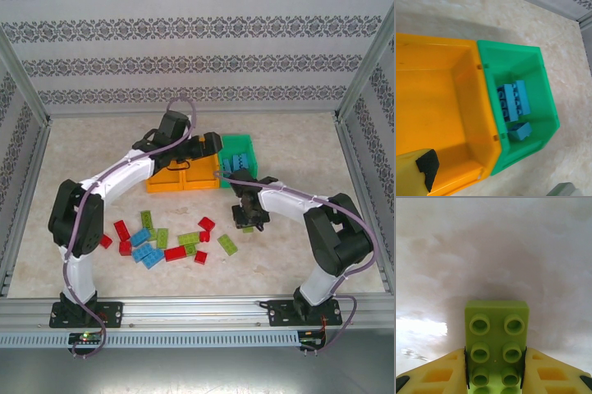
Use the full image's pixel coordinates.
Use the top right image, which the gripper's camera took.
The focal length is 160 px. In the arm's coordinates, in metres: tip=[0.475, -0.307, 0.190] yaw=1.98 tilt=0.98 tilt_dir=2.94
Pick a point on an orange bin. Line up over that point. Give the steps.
Orange bin: at (423, 106)
Spot straight below the gripper: (435, 151)
Offset right in the picture ≈ -0.025 m
Offset up in the picture ≈ 0.059 m
Picture right, in the arm's axes = (cos(yaw), sin(yaw)) = (cos(1.98), sin(1.98)) = (-0.398, 0.917)
Picture up, in the arm's axes = (-sin(yaw), cos(yaw)) = (-0.917, -0.398)
Move = offset right · picture right + offset up · picture up = -0.025 · (-0.398, 0.917) + 0.059 · (-0.917, -0.398) = (-0.044, -0.046) m
Target = tip + move = (0.475, -0.307) + (-0.044, -0.046) = (0.431, -0.353) m
Length of the move = √((-0.044)² + (-0.046)²) = 0.064 m
Lined up already (within 0.02 m)? 0.064 ≥ 0.02, so no
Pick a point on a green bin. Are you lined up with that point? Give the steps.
Green bin: at (548, 88)
Spot straight below the gripper: (435, 151)
Offset right in the picture ≈ 0.139 m
Offset up in the picture ≈ 0.103 m
Picture right, in the arm's axes = (cos(yaw), sin(yaw)) = (cos(1.98), sin(1.98)) = (-0.398, 0.917)
Picture up, in the arm's axes = (-sin(yaw), cos(yaw)) = (-0.917, -0.398)
Move = offset right · picture right + offset up · picture up = 0.139 · (-0.398, 0.917) + 0.103 · (-0.917, -0.398) = (-0.150, 0.086) m
Target = tip + move = (0.475, -0.307) + (-0.150, 0.086) = (0.325, -0.221) m
Length of the move = √((-0.150)² + 0.086²) = 0.173 m
Lined up (within 0.02 m)? 0.173 ≥ 0.02, so no
